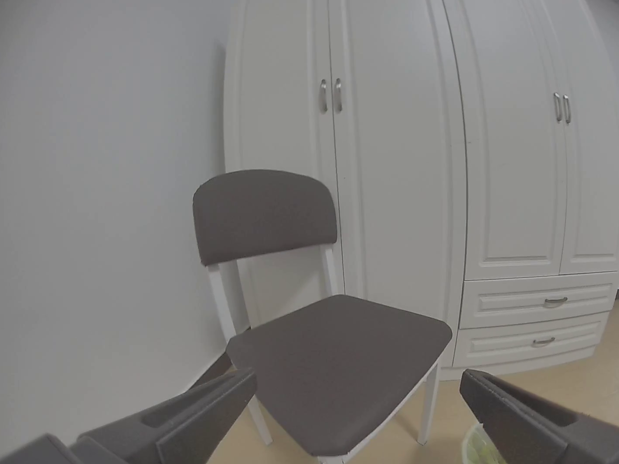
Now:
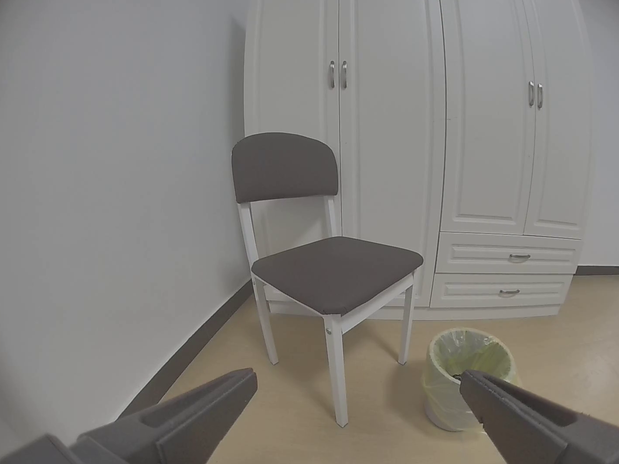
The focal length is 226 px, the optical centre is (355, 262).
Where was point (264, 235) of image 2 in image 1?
[251, 291]
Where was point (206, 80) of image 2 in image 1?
[187, 111]
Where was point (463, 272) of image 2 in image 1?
[491, 324]
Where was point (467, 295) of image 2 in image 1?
[495, 349]
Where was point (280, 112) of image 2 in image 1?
[265, 144]
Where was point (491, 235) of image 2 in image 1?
[523, 279]
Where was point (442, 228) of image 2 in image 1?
[467, 276]
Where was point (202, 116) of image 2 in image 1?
[181, 152]
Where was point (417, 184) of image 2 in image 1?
[435, 225]
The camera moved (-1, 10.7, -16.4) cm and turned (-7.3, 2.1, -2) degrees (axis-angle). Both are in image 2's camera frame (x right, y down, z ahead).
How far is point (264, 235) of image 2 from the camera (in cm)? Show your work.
In image 1: (251, 291)
Lens distortion: too large to triangulate
Estimated depth ≈ 95.4 cm
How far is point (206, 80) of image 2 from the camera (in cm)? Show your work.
In image 1: (187, 111)
Lens distortion: too large to triangulate
Estimated depth ≈ 73.6 cm
